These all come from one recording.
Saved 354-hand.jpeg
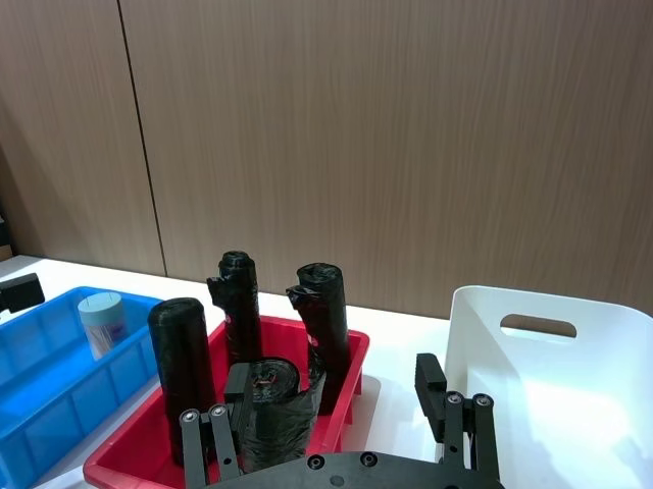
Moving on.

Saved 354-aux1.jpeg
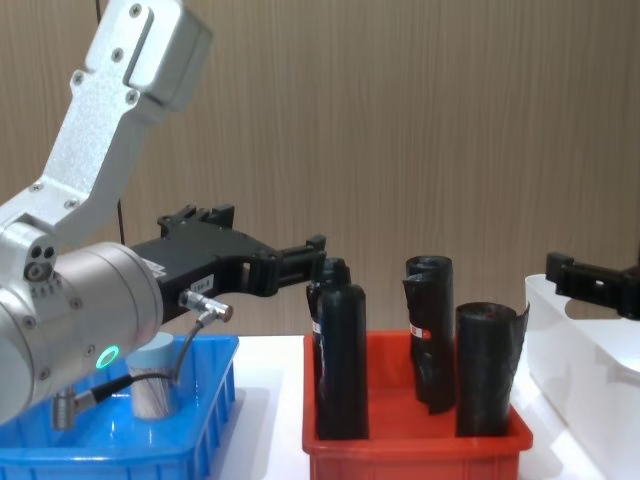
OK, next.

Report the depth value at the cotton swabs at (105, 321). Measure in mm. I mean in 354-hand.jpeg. 487 mm
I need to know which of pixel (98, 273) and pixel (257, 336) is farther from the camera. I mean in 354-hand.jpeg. pixel (98, 273)
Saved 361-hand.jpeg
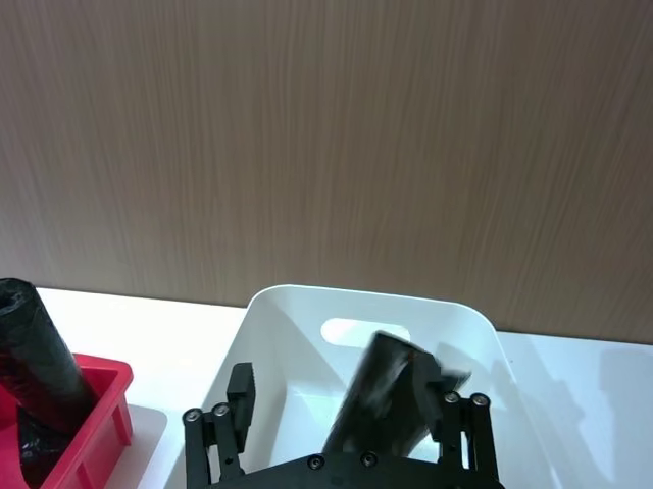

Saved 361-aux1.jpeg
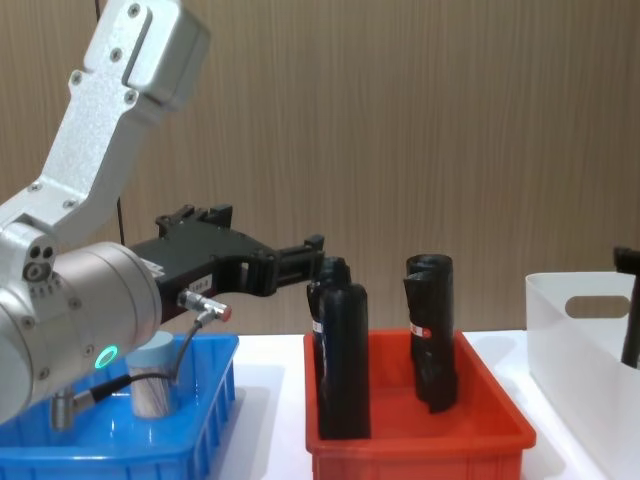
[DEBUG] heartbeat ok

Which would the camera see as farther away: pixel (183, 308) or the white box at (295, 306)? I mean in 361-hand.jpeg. pixel (183, 308)
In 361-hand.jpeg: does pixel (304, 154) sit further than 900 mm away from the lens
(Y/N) N
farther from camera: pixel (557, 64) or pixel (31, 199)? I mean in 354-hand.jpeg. pixel (31, 199)
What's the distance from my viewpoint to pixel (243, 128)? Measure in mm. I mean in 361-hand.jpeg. 400 mm
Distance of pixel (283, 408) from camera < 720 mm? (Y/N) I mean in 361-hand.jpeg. Y
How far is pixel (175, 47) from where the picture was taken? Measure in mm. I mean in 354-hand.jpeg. 591 mm
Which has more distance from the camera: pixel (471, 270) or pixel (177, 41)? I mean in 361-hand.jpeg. pixel (471, 270)
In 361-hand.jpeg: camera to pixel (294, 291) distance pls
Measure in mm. 345 mm
